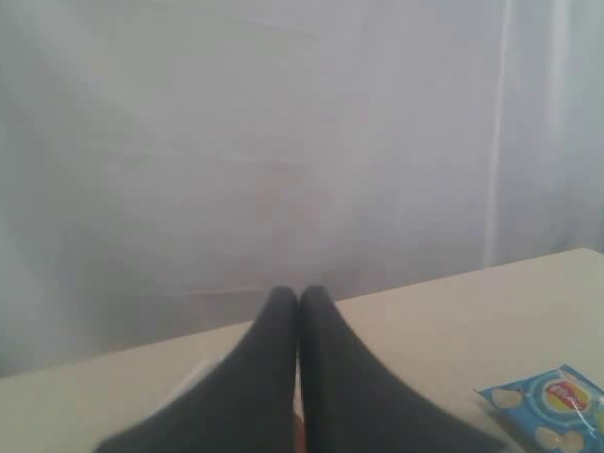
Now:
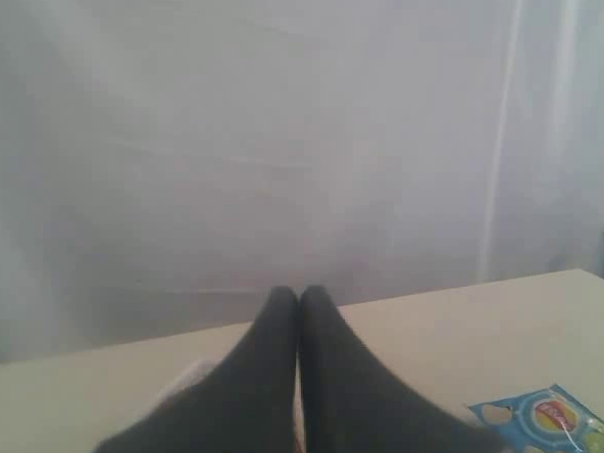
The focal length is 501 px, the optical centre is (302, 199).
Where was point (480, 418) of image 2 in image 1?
[490, 403]
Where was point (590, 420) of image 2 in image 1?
[601, 399]
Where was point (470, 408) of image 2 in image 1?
[481, 393]
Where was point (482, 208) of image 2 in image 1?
[482, 193]
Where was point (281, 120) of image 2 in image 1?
[274, 116]
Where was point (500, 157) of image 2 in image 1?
[498, 140]
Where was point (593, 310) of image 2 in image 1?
[599, 288]
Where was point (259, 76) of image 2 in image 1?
[250, 72]
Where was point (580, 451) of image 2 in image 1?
[592, 430]
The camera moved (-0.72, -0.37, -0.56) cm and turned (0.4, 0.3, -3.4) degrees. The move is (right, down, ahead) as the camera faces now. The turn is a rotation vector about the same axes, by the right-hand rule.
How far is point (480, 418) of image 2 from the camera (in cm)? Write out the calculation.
Same point in image 1: (490, 403)
Lens distortion: small
With the camera's turn undone = (490, 403) rotated by (-0.4, -0.3, 3.4) degrees = (475, 417)
Shift in x = 475 - 480 = -5 px, too small to triangulate
Depth by eye ≈ 55.7 cm
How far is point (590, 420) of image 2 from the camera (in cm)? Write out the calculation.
Same point in image 1: (601, 399)
Lens distortion: small
With the camera's turn undone = (601, 399) rotated by (-0.4, -0.3, 3.4) degrees = (586, 420)
Shift in x = 586 - 590 = -4 px, too small to triangulate
Depth by eye ≈ 52.0 cm
